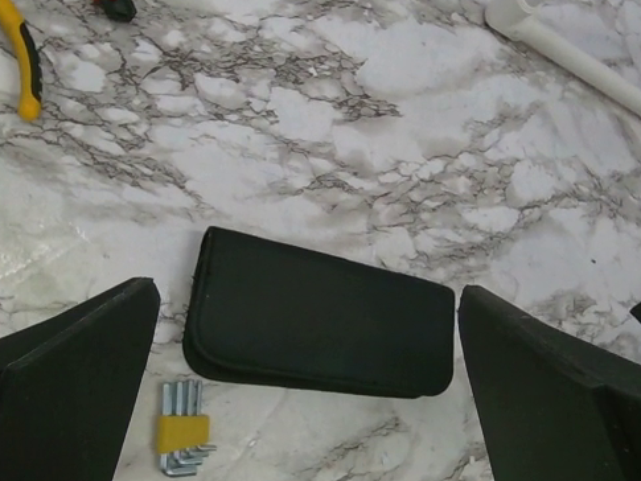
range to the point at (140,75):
35 cm
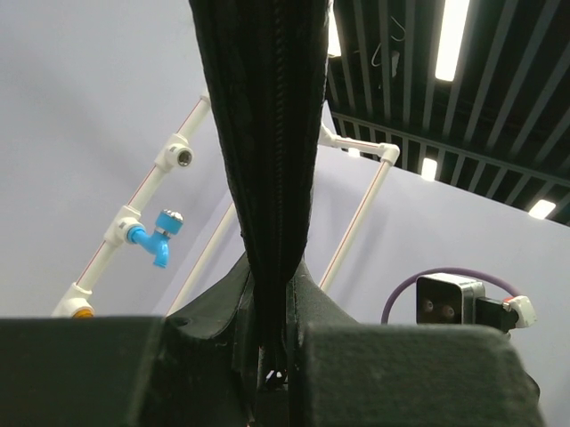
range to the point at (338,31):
230 cm
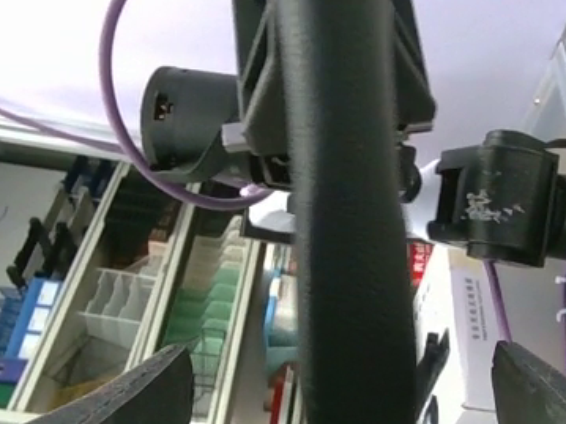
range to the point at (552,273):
56 cm
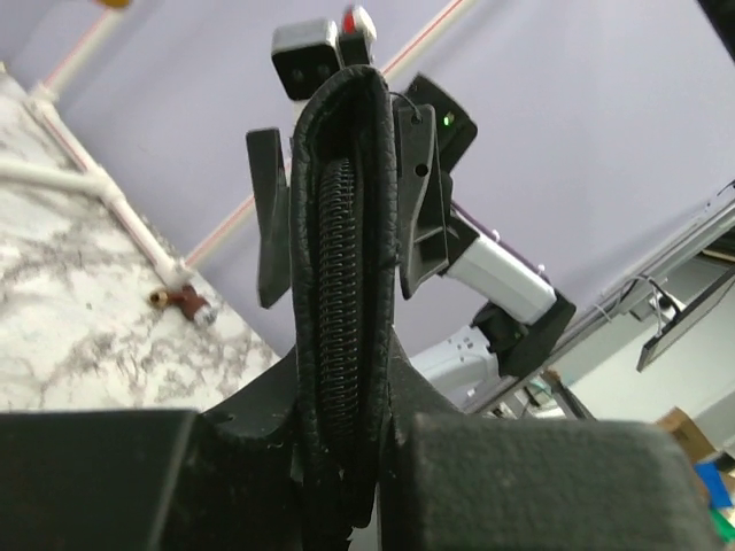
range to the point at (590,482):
3 cm
